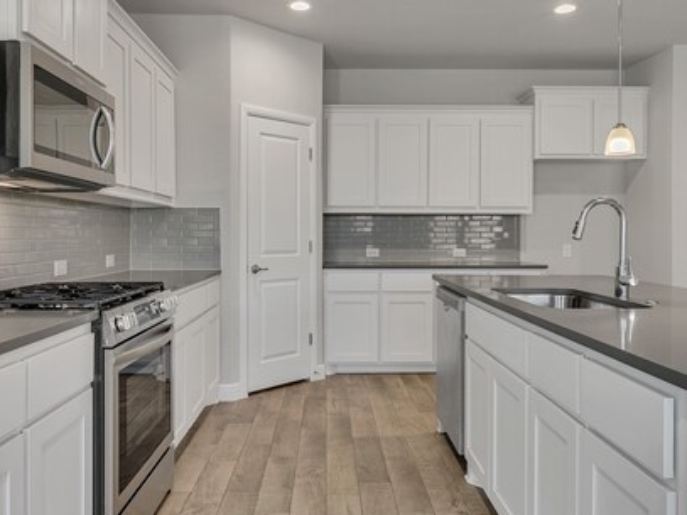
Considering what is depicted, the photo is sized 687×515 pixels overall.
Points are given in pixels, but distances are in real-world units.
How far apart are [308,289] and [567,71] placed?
3.18 metres

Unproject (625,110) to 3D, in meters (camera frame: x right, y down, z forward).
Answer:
(2.39, -1.25, 4.99)

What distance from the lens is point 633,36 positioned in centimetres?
449

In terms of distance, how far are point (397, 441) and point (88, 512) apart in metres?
1.81

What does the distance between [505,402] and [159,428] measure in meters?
1.41

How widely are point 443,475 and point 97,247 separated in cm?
232

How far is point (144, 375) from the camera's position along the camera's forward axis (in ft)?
7.55

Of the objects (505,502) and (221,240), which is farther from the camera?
(221,240)

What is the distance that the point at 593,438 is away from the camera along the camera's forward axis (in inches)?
58.0

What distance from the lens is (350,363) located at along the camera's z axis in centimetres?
485

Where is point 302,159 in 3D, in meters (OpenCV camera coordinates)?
(-0.31, -0.75, 4.47)

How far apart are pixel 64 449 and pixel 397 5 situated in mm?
3319

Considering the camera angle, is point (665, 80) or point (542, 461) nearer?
point (542, 461)

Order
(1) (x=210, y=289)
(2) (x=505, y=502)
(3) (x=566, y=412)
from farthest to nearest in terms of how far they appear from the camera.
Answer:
(1) (x=210, y=289) > (2) (x=505, y=502) > (3) (x=566, y=412)

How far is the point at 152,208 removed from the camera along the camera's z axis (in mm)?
4063

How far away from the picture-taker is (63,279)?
3017 mm

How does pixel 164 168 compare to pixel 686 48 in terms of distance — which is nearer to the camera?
pixel 164 168

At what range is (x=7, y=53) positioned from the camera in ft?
5.84

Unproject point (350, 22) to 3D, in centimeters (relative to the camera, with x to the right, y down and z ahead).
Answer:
(5, -169, 417)

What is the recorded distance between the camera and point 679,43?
465 centimetres

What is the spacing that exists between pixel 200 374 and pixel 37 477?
1.92 meters

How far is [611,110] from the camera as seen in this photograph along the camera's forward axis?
4.99 m

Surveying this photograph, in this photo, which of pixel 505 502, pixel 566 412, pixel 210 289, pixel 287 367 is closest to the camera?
pixel 566 412
